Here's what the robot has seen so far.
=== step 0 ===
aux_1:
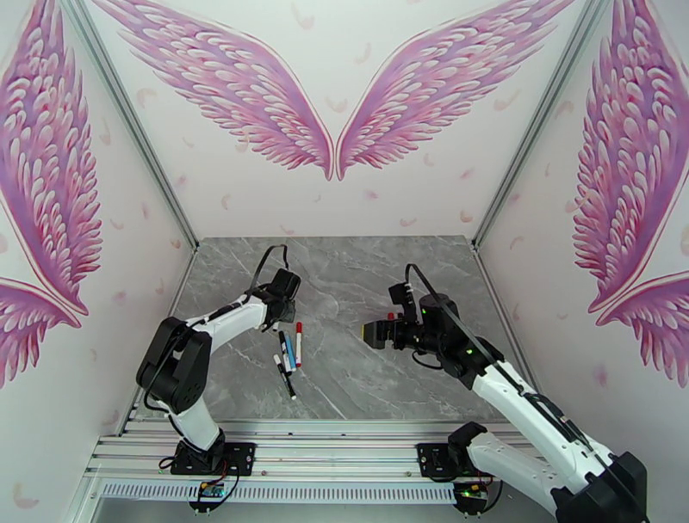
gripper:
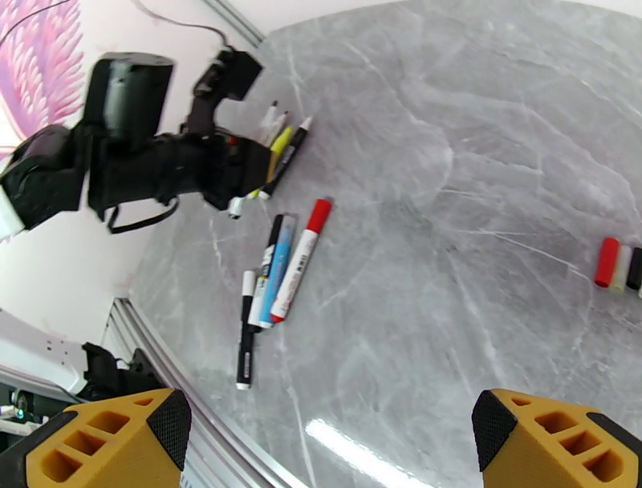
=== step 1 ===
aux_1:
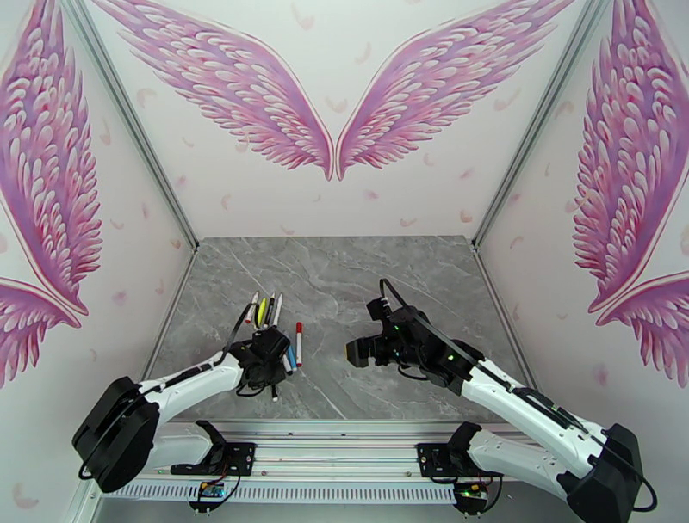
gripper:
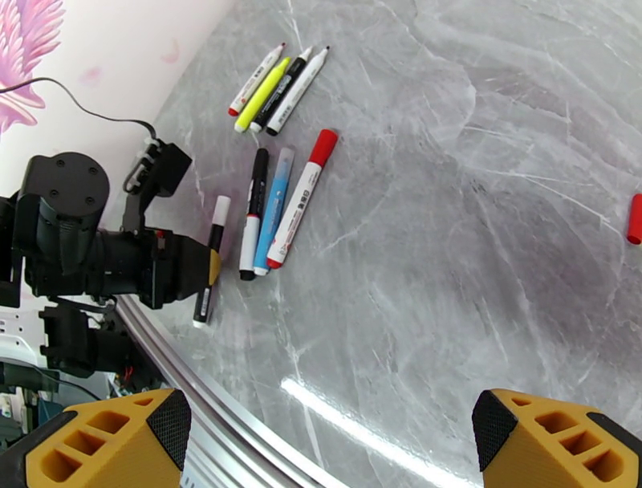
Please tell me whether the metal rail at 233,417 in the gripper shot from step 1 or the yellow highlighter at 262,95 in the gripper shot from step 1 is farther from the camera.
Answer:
yellow highlighter
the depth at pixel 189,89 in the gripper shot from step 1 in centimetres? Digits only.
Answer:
52.0
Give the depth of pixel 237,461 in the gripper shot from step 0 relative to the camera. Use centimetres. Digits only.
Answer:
33.4
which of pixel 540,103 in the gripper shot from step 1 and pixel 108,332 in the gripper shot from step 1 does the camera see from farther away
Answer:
pixel 108,332 in the gripper shot from step 1
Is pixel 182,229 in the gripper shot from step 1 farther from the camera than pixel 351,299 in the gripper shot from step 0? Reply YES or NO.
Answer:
YES
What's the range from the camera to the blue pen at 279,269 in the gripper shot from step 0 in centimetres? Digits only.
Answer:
38.7
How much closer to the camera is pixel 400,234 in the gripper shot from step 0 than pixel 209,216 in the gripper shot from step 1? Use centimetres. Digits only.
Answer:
6.7
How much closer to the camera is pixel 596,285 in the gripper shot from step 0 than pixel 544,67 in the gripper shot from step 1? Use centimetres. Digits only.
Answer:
3.9
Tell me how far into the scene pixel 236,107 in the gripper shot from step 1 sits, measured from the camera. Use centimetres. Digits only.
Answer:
41.1
